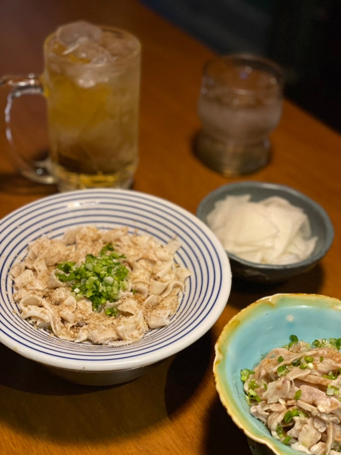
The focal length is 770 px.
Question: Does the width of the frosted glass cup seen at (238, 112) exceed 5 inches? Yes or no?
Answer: No.

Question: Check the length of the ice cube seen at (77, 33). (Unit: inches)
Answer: That's around 1.5 inches.

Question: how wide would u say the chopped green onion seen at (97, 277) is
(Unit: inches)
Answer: I'd put it at 1.9 inches.

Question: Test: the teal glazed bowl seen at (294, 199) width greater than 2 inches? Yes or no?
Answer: Yes.

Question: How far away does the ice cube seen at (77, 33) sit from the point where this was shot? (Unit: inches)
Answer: Approximately 24.6 inches.

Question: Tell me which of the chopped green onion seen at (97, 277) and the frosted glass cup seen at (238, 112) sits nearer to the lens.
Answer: The chopped green onion is nearer.

